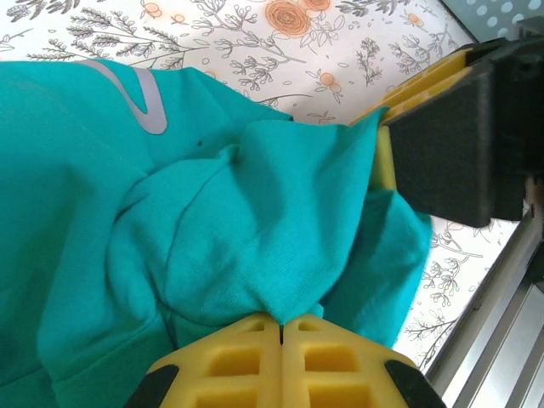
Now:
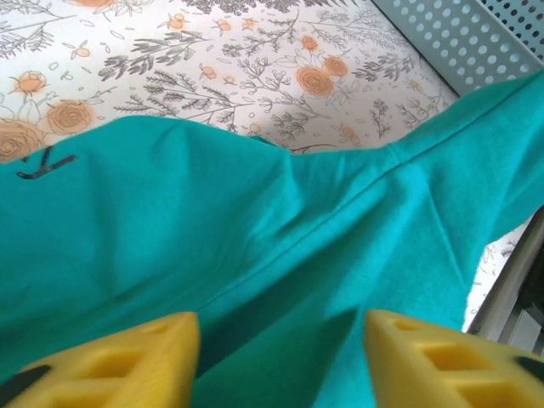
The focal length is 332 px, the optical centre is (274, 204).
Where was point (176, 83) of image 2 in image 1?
[109, 24]
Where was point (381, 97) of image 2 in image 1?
[371, 35]
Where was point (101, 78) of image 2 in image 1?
[11, 19]
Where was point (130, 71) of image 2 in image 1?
[49, 10]
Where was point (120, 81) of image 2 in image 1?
[36, 22]
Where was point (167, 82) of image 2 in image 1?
[97, 23]
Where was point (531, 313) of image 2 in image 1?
[542, 288]
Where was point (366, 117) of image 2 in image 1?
[351, 60]
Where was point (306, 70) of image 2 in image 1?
[277, 4]
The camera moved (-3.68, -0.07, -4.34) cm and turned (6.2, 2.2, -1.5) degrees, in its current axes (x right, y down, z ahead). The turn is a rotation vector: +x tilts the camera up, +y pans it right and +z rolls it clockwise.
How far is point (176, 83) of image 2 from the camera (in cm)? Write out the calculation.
In image 1: (109, 24)
Lens distortion: small
With the camera's turn undone = (109, 24) rotated by (-6.2, -2.2, 1.5) degrees = (106, 61)
Parallax in x = 106 - 176 = -70 px
Pixels from centre = 106 - 274 = -168 px
Depth = (focal length * move right - pixels from centre * move ahead) / parallax = (332 * (-3.68) - (-168) * (-4.34)) / (-70) = (-1221.76 - 729.12) / (-70) = -1950.88 / (-70) = 27.9 cm
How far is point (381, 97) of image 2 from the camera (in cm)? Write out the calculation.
In image 1: (371, 35)
Lens distortion: small
With the camera's turn undone = (371, 35) rotated by (-6.2, -2.2, 1.5) degrees = (357, 82)
Parallax in x = 357 - 381 = -24 px
Pixels from centre = 357 - 274 = 83 px
Depth = (focal length * move right - pixels from centre * move ahead) / parallax = (332 * (-3.68) - 83 * (-4.34)) / (-24) = (-1221.76 - (-360.22)) / (-24) = -861.54 / (-24) = 35.9 cm
